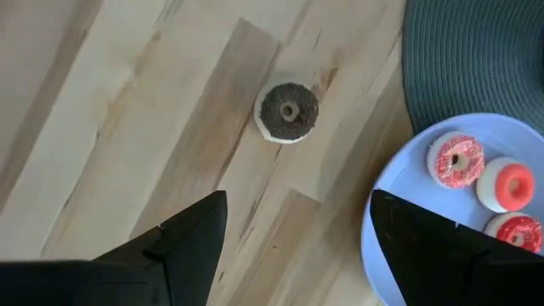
Suppose someone nudged the pink donut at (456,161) farther from the gripper. In the camera's view, would it shift left or right? -> right
To slide the pink donut to the horizontal centre of the photo, which way should it move, left or right? -> left
